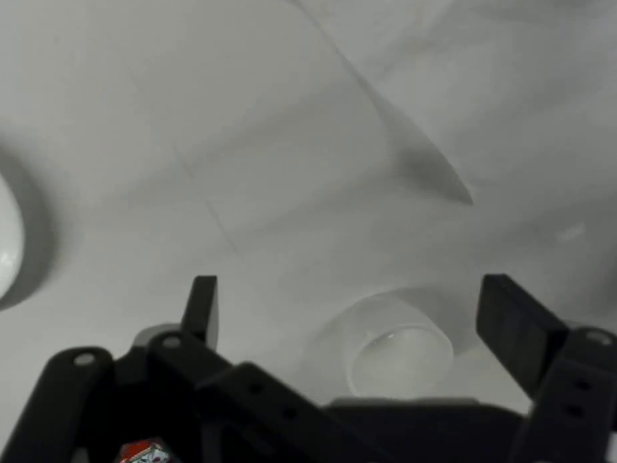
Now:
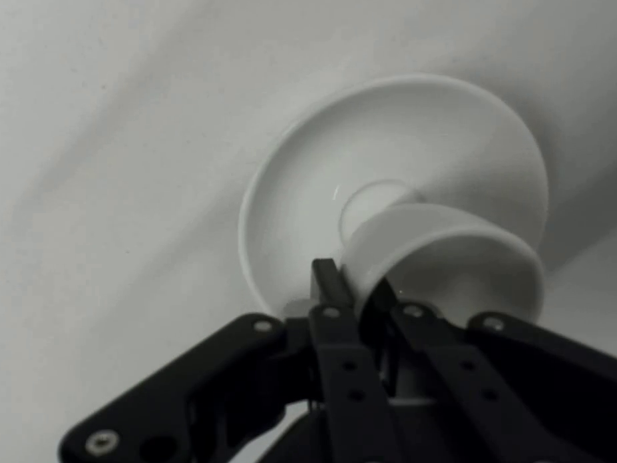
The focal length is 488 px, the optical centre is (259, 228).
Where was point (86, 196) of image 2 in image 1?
out of view
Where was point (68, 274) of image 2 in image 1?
out of view
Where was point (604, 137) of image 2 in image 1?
[98, 194]
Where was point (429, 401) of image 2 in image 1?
on the gripper
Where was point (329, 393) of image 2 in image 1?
on the gripper
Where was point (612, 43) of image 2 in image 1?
[91, 127]
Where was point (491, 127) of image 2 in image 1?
out of view
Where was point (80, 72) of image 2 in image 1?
out of view
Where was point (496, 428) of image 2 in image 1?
on the gripper
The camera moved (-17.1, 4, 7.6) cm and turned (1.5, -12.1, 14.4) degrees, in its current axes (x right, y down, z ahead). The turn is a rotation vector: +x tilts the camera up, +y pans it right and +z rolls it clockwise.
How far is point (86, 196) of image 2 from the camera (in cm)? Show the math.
Match in image 1: out of view, so can't triangulate
Estimated depth ≈ 19.5 cm
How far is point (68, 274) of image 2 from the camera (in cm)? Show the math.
Match in image 1: out of view, so can't triangulate
Estimated depth ≈ 21.0 cm
